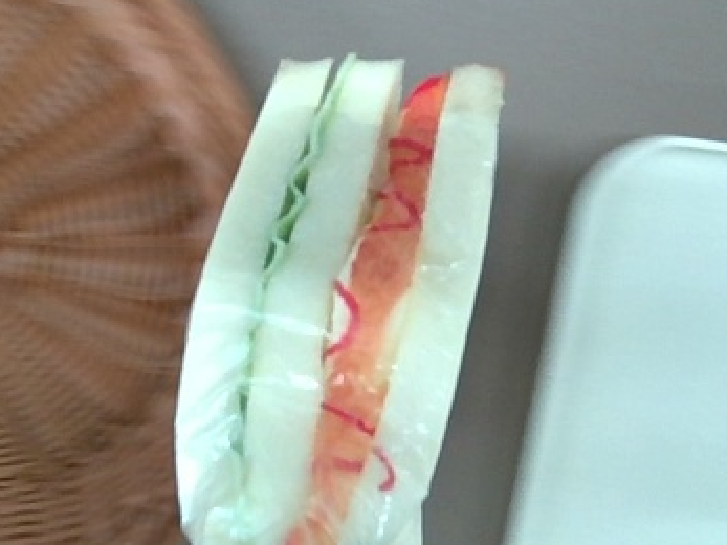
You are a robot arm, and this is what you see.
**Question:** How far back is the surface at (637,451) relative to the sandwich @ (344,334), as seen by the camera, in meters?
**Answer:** by 0.206 metres

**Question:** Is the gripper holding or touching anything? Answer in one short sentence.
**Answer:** No gripper fingers are visible, so the photo doesn't show whether it is holding or touching anything.

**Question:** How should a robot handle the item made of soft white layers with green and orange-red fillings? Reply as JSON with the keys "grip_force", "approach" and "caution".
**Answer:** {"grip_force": "light", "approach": "close gently on the outer sides so the layers stay pressed together", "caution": "avoid squeezing hard, which could crush it or push the filling out"}

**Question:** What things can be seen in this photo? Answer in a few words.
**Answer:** A wrapped sandwich, a brown woven basket, a white tray-like object, a grey surface

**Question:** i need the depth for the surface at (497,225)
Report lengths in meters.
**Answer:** Roughly 0.318 metres from the viewpoint.

